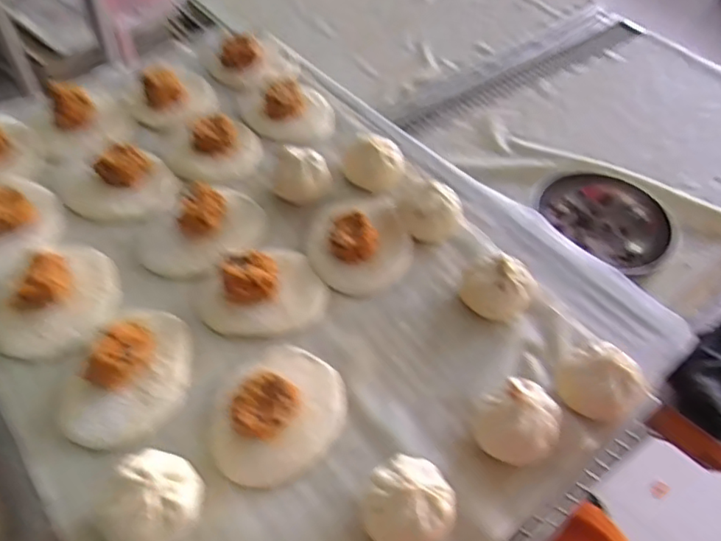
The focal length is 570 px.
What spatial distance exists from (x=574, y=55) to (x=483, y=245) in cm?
52.2

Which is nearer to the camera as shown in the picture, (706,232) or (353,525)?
(353,525)

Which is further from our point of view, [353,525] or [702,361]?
[702,361]

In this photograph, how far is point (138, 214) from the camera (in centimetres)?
51.7

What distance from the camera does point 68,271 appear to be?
455 millimetres

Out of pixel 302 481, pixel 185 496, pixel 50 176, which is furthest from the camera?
pixel 50 176

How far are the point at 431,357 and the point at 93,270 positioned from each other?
0.281 metres

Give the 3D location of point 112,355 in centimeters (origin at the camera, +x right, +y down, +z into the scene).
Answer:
(-16.6, 5.7, 39.6)

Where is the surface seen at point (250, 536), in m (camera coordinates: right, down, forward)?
(-0.067, 0.164, 0.357)

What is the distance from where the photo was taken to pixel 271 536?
0.358 metres

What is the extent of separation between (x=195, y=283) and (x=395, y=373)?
180 millimetres

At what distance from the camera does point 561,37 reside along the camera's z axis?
3.052 ft

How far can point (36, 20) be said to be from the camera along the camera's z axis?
185.1 cm

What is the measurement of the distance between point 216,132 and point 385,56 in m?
0.374

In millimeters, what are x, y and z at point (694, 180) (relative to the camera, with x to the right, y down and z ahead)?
(427, -114, 699)

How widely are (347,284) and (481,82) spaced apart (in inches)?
19.01

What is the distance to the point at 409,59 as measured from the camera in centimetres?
83.1

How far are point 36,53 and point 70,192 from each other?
147.7 cm

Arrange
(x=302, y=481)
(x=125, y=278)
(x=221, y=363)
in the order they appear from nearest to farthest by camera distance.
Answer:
(x=302, y=481) < (x=221, y=363) < (x=125, y=278)

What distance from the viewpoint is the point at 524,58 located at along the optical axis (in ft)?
2.820

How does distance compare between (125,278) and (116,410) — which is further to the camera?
(125,278)

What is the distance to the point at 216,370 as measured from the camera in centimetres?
42.4

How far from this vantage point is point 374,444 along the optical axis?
39.4cm
